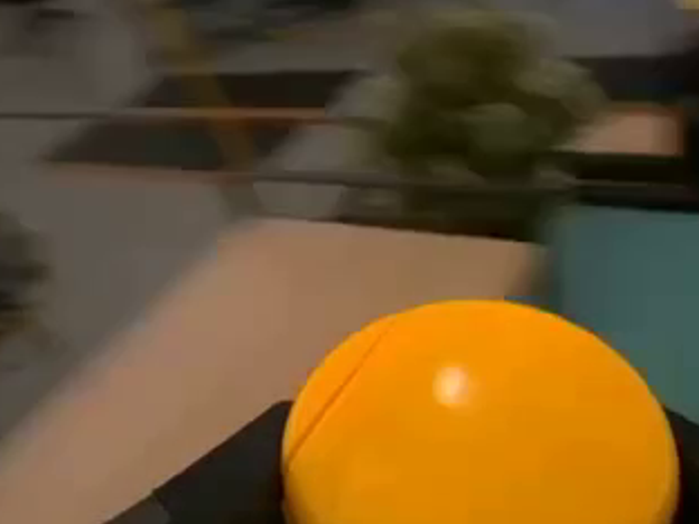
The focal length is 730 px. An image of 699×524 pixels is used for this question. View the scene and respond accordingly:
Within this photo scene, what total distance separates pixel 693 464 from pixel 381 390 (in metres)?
0.04

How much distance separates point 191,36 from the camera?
14.967 ft

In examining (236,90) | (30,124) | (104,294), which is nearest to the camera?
(104,294)

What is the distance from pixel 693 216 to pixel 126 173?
3.14 m

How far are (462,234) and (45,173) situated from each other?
11.798ft

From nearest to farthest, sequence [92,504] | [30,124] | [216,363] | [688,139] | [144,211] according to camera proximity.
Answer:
[688,139]
[92,504]
[216,363]
[144,211]
[30,124]

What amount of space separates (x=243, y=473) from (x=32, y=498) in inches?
11.32

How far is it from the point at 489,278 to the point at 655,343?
19.4cm

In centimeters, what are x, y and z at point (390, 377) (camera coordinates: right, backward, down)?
(0.5, -8.5, 1.4)

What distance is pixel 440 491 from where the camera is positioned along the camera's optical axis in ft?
0.25

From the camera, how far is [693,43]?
0.26 metres

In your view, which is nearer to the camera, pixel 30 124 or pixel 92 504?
pixel 92 504

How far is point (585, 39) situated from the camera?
298.4cm

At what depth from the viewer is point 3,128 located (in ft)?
14.16

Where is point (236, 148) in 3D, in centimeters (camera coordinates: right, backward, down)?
(-48.2, -322.2, -48.4)

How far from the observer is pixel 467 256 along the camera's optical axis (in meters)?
0.38

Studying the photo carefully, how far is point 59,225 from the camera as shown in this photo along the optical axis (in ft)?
10.36

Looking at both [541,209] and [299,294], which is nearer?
[299,294]

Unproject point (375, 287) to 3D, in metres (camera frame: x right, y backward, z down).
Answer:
(0.014, -0.383, 0.014)

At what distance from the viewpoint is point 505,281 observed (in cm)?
35.6

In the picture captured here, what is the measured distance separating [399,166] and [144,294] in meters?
2.16

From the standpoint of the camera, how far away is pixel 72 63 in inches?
186.30

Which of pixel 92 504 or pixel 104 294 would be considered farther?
pixel 104 294
